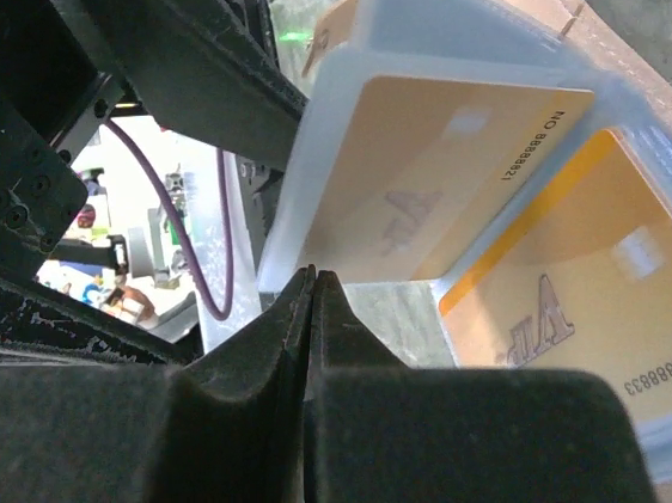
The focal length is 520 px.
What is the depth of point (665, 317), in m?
0.102
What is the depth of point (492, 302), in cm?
14.9
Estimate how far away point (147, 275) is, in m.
1.038
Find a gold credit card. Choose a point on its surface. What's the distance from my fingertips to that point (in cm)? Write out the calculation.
Where the fingertips would meet: pixel (315, 279), depth ≈ 14.9 cm
Gold credit card: pixel (592, 294), depth ≈ 11.7 cm
Forward = object depth - fingertip depth = 11.7 - 14.9 = -3.2 cm
Right of the fingertips ≈ 6.4 cm
Down from the fingertips ≈ 0.0 cm
Straight-line distance = √(forward² + right² + down²) = √((-3.2)² + 6.4² + 0.0²) = 7.2 cm
